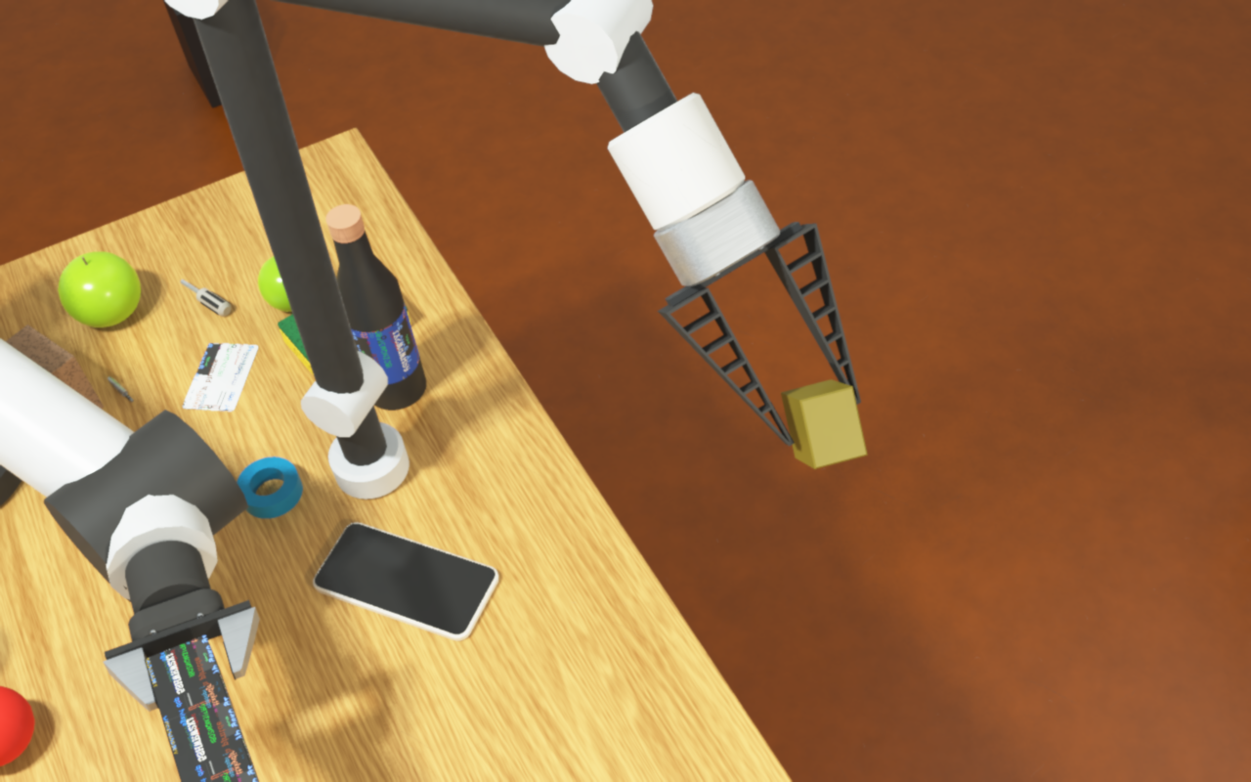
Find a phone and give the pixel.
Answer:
[407,581]

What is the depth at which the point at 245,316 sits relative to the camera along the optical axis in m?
1.414

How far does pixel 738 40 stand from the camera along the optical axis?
289.5cm

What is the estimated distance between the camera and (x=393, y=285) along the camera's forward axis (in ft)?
4.007

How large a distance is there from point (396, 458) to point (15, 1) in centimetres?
249.4

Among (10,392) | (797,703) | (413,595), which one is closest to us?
(10,392)

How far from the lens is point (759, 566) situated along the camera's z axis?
2.067 meters

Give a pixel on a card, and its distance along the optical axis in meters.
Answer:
(220,376), 1.361 meters

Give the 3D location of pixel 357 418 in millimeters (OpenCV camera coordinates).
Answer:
(-231, 24, 1163)

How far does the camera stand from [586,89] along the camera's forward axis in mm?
2826

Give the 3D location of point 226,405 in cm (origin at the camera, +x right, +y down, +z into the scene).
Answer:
(-39.5, 1.4, 133.7)

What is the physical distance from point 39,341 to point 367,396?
14.50 inches

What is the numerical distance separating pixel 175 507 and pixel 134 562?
5.1 cm

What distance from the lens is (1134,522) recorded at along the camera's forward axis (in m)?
2.071

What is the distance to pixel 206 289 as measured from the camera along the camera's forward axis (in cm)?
142.1

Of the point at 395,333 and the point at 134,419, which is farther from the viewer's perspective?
the point at 134,419

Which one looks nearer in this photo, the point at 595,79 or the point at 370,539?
the point at 595,79

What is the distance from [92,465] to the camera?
41.32 inches

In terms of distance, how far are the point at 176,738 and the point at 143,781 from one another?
22.9 centimetres
